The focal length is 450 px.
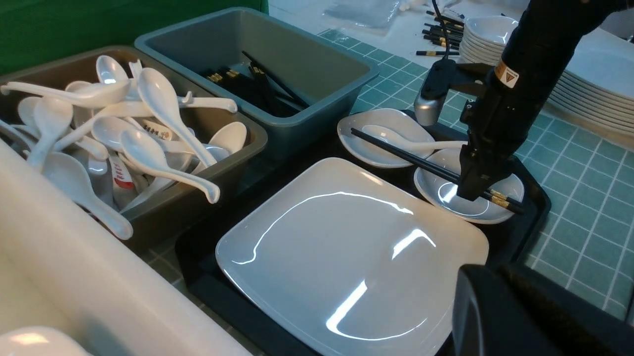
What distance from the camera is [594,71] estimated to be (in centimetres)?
79.5

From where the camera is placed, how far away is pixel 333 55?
68.9 cm

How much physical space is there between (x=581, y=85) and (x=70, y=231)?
2.493 feet

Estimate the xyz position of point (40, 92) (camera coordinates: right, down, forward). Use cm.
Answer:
(-31.3, -9.7, 51.2)

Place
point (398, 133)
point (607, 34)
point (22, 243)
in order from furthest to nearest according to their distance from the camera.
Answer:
1. point (607, 34)
2. point (398, 133)
3. point (22, 243)

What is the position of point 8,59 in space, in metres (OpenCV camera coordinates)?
(-0.370, -0.142, 0.541)

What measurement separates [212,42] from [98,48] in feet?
0.597

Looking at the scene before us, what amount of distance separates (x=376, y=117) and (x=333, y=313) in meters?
0.340

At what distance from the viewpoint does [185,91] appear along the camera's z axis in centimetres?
56.9

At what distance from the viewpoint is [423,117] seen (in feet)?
1.524

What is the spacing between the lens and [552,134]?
0.738m

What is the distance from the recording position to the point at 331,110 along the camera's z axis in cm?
61.2

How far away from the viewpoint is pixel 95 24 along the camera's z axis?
60.4cm

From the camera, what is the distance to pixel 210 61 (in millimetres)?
756

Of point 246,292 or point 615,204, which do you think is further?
point 615,204

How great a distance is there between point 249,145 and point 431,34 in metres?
0.671

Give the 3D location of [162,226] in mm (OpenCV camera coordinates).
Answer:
(-156, 49, 454)

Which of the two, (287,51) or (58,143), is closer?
(58,143)

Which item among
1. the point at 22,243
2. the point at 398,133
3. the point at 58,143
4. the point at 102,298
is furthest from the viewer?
the point at 398,133

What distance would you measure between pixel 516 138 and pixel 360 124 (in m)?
0.254

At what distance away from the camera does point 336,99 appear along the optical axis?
58.8 centimetres

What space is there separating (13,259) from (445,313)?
0.434 meters
